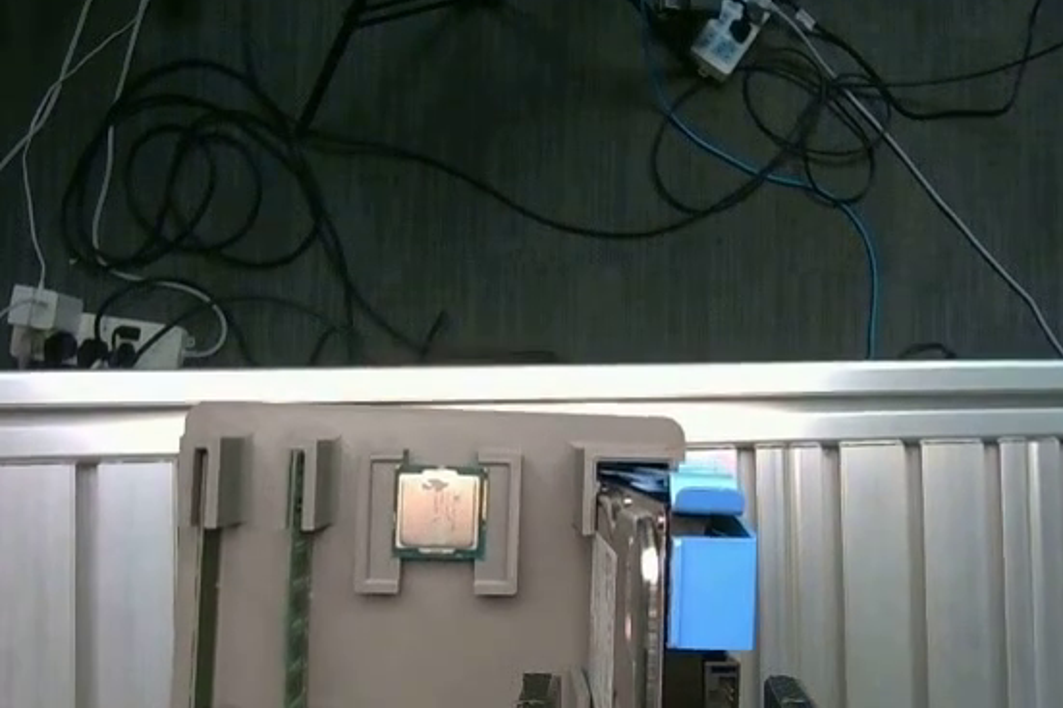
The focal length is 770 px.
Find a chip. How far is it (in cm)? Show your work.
Location: (440, 512)
Edge pixels: (439, 467), (439, 558)
Apparent span = 558 - 467 = 91 px
Real span ≈ 3.7 cm
Depth = focal length * real span / apparent span = 770 * 3.7 / 91 = 31.3 cm
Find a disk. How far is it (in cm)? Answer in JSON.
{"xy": [637, 662], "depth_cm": 18.7}
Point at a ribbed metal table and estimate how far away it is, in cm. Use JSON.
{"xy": [965, 597], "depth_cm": 35.2}
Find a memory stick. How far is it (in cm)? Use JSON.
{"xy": [296, 597], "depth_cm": 29.4}
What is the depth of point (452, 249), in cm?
115.2
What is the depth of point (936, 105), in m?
1.251
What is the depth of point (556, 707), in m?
0.139
